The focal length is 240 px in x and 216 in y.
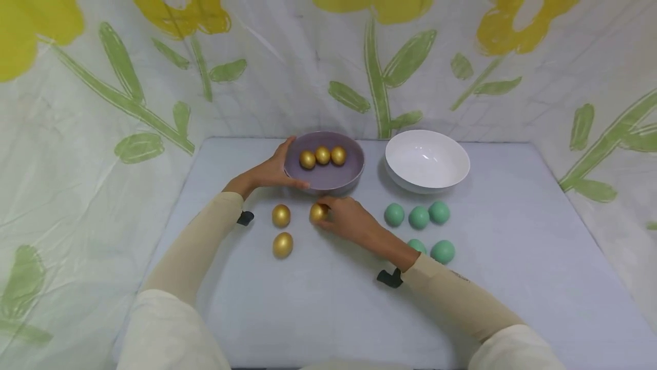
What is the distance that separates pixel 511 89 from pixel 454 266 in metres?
0.46

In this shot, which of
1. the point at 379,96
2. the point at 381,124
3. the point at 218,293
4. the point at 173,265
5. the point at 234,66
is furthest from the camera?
the point at 381,124

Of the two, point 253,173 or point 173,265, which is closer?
point 173,265

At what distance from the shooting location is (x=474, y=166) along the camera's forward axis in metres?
0.66

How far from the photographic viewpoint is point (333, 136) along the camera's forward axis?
0.64m

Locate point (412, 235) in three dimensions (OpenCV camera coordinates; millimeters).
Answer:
(186, 130, 566)

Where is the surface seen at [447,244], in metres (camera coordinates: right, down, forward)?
(0.247, 0.142, 0.522)

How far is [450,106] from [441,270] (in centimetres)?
44.3

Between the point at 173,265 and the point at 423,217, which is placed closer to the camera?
the point at 173,265

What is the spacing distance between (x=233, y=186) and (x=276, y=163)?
0.11 metres

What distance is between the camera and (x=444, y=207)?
1.892ft

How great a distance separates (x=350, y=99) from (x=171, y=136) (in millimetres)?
440

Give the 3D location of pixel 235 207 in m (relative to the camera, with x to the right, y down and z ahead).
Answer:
(-0.186, 0.047, 0.468)

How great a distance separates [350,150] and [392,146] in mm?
110

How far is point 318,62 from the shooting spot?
51.4 cm

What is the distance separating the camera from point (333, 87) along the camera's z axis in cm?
56.6

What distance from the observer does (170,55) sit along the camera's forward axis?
48.4cm

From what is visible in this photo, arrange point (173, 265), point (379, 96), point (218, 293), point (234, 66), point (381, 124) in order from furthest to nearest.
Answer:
1. point (381, 124)
2. point (379, 96)
3. point (234, 66)
4. point (218, 293)
5. point (173, 265)

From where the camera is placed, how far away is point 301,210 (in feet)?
1.96

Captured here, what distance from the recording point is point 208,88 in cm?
55.6

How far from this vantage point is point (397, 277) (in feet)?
1.47

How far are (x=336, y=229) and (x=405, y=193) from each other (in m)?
0.25
